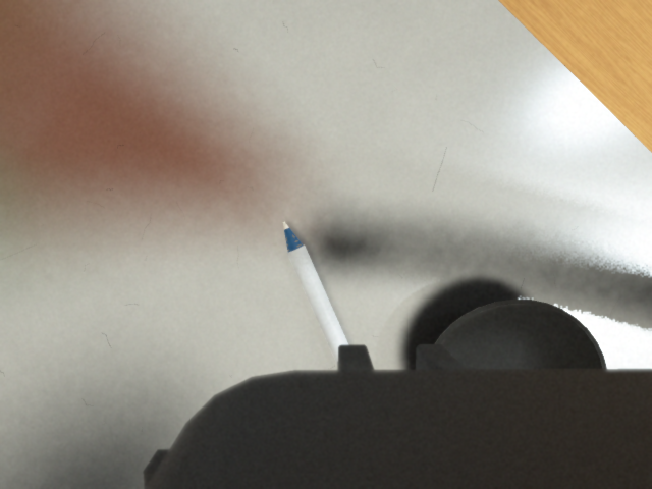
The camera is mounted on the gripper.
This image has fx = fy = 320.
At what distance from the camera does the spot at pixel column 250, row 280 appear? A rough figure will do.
Approx. 24 cm
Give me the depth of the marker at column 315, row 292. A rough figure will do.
Approx. 23 cm
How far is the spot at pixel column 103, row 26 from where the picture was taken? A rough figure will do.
Approx. 23 cm
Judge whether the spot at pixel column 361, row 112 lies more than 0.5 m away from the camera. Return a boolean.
False
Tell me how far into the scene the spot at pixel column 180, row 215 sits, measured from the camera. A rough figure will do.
Approx. 24 cm
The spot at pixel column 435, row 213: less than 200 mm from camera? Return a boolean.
False
